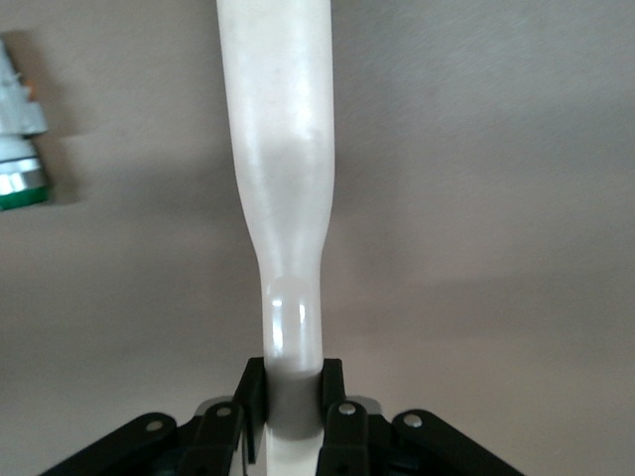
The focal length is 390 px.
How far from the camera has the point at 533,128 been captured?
183 millimetres

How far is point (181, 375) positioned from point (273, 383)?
0.367 ft

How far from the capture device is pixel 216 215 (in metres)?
0.202

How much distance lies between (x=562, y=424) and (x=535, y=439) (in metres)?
0.019

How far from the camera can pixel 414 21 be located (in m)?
0.171

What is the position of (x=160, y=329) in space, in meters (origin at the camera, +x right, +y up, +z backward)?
(-0.094, -0.053, -0.224)

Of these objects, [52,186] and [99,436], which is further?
[99,436]

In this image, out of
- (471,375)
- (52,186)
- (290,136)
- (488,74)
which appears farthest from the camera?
(471,375)

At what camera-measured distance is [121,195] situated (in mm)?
201

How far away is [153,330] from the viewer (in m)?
0.225

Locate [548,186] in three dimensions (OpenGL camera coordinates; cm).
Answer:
(11.4, 2.6, -19.1)

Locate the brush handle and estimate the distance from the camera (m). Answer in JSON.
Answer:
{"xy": [282, 189], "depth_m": 0.137}

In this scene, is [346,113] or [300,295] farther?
[346,113]

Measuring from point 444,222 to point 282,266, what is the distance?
9.8cm

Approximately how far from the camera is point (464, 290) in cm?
20.9

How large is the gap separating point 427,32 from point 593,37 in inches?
2.91

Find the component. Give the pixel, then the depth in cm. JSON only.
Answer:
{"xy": [21, 149], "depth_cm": 18.1}

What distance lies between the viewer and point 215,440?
0.329 ft

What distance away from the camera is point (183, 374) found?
233mm
